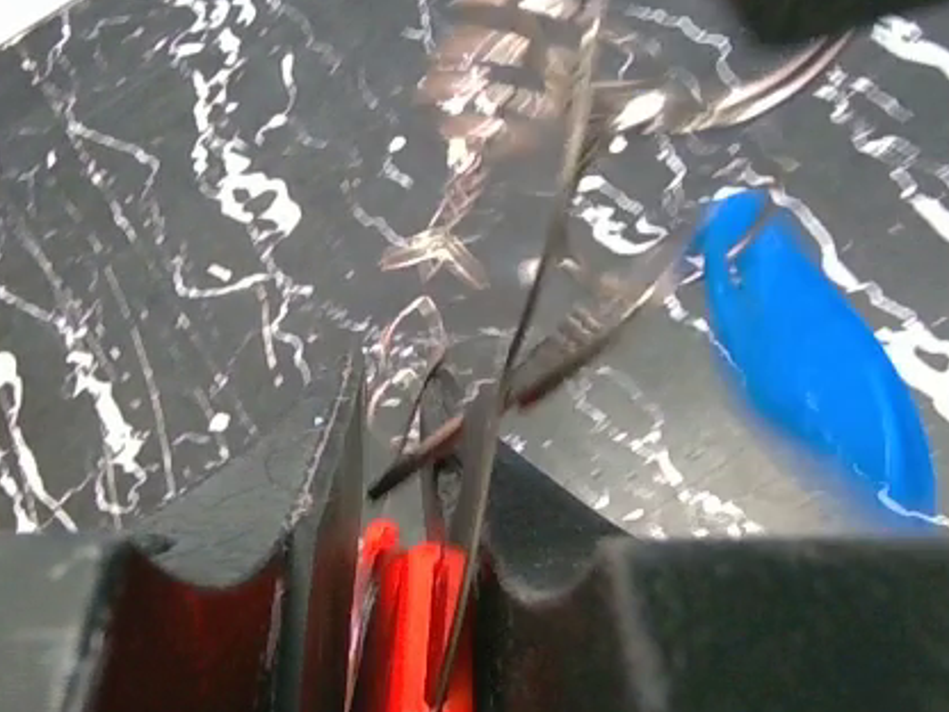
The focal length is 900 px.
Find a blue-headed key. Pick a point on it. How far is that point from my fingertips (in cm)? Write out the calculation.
Where the fingertips would meet: at (389, 391), depth ≈ 14.9 cm
Blue-headed key: at (806, 361), depth ≈ 30.1 cm
Forward = object depth - fingertip depth = 30.1 - 14.9 = 15.2 cm
Right of the fingertips ≈ 13.9 cm
Down from the fingertips ≈ 0.9 cm
Straight-line distance = √(forward² + right² + down²) = √(15.2² + 13.9² + 0.9²) = 20.6 cm
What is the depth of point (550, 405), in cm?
31.0
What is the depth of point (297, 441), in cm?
10.7
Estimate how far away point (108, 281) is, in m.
0.372
